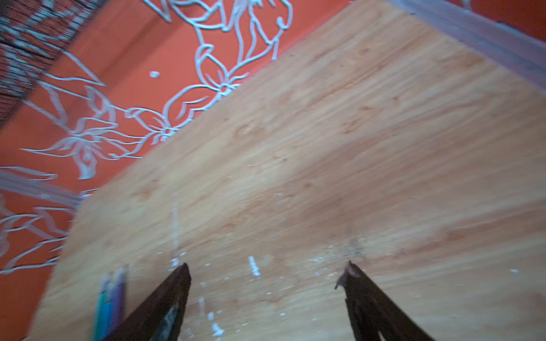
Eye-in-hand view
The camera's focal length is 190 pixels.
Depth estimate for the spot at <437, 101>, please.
~9.6 in
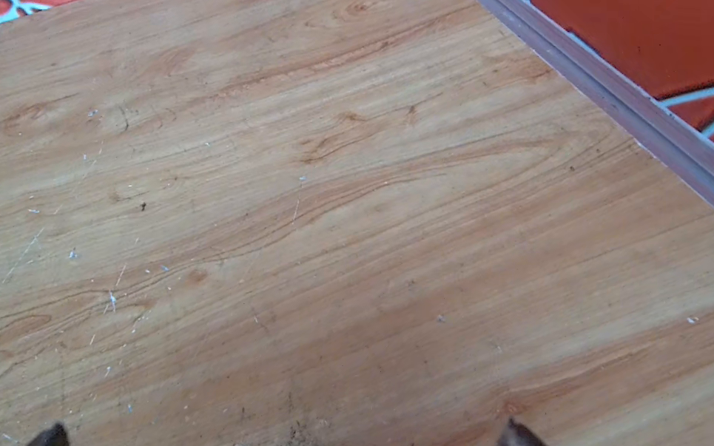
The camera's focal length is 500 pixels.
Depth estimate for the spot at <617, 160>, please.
~11.9 in
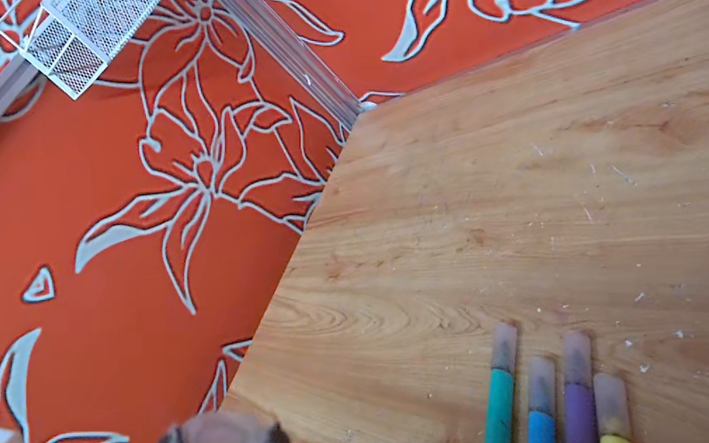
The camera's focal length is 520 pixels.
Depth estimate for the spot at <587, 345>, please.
~15.6 in
